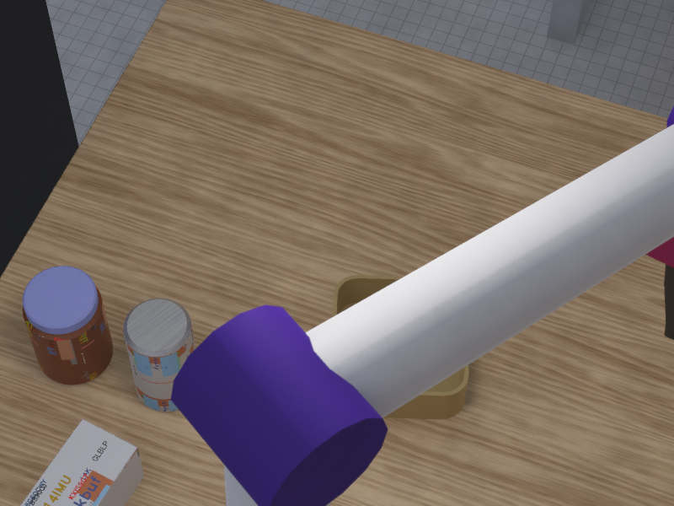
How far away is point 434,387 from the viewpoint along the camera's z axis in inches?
61.82

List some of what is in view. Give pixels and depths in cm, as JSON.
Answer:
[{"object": "can", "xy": [157, 348], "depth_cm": 145.8}]

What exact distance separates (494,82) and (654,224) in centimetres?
84.7

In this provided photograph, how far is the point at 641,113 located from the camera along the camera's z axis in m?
1.77

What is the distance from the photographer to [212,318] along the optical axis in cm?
161.9

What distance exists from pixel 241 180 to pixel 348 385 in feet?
2.96

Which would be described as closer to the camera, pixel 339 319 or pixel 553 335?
pixel 339 319

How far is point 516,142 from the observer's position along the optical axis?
5.737 ft

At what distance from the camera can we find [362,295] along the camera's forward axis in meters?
1.61

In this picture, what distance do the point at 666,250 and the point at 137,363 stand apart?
0.54 m

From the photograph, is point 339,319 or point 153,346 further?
point 153,346

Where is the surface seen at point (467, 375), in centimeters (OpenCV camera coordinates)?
(13.0, 12.2, 152.3)

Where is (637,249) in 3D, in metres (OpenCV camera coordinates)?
(0.191, -0.002, 0.970)

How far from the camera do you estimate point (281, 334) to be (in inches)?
33.11

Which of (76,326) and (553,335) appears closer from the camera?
(76,326)

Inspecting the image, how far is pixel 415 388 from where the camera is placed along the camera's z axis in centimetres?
87.5

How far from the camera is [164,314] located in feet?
4.85

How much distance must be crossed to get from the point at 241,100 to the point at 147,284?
0.27 metres
